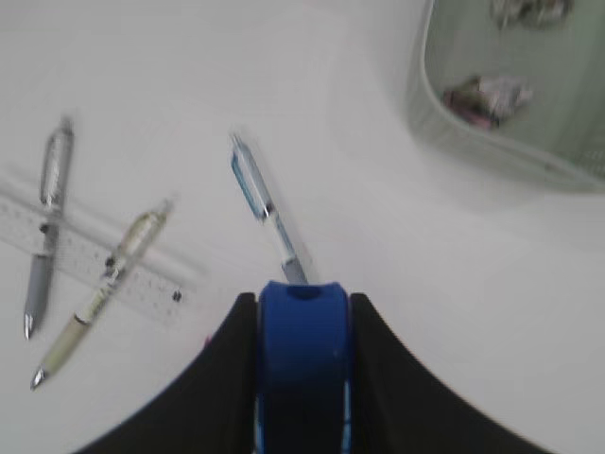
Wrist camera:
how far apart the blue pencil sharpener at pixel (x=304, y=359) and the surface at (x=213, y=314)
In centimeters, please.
Roughly 23.8 centimeters.

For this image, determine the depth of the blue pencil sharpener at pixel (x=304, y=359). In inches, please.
3.7 inches, roughly.

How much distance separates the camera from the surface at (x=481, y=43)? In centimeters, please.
About 32.8 centimeters from the camera.

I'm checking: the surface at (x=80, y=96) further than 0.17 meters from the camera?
Yep

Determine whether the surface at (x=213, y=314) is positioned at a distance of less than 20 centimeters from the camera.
Nope

